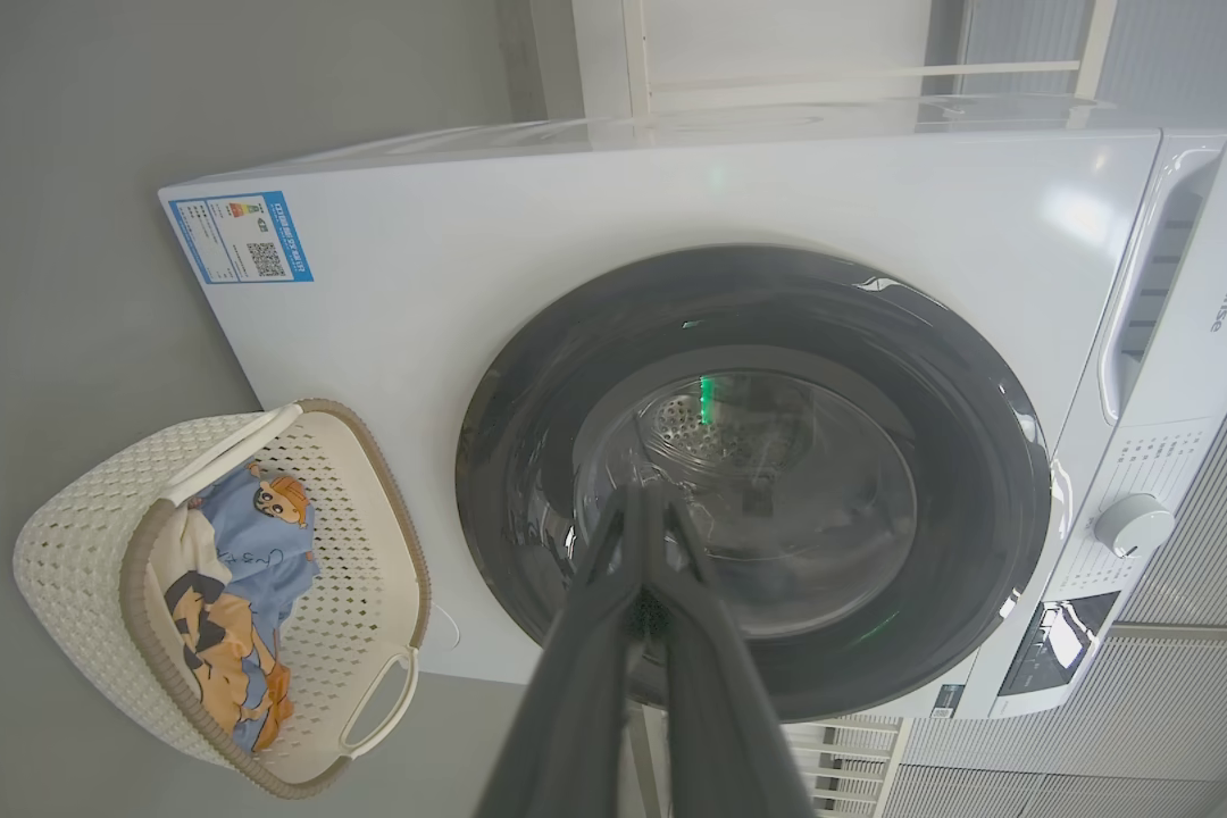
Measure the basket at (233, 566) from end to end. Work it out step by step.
Physical size ≈ 29.8 cm
Opposite edges: (140, 441), (370, 748)
Apparent size = sqrt((370 - 140)^2 + (748 - 441)^2) = 384 px
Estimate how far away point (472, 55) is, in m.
0.87
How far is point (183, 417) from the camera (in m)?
0.44
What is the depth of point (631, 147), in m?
0.35
